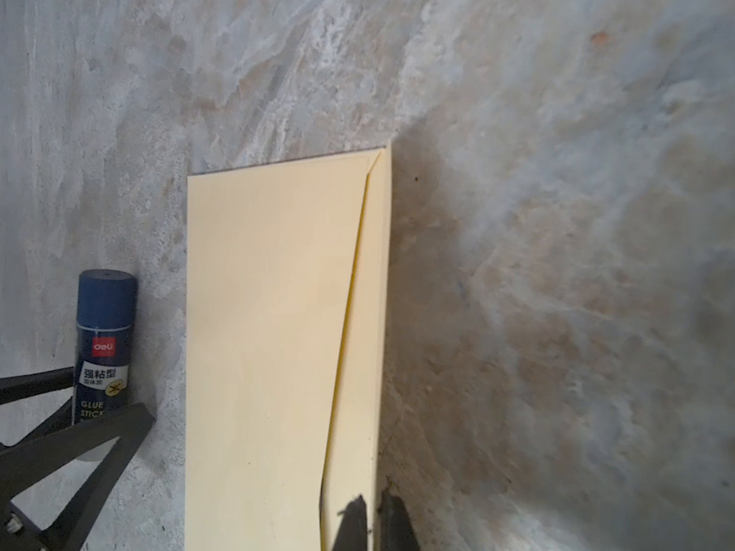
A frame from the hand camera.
1. Please tell me the depth of pixel column 277, row 500 as seen from the camera. Report lengths in m. Round it.
0.15 metres
2. is pixel column 733, row 70 further away than 0.12 metres from cam
Answer yes or no.
No
3. What's the camera's distance to pixel column 308, row 368? Report lengths in m. Round it.
0.14 metres
4. pixel column 655, row 296 vs pixel column 147, row 513, which is further away
Pixel column 147, row 513
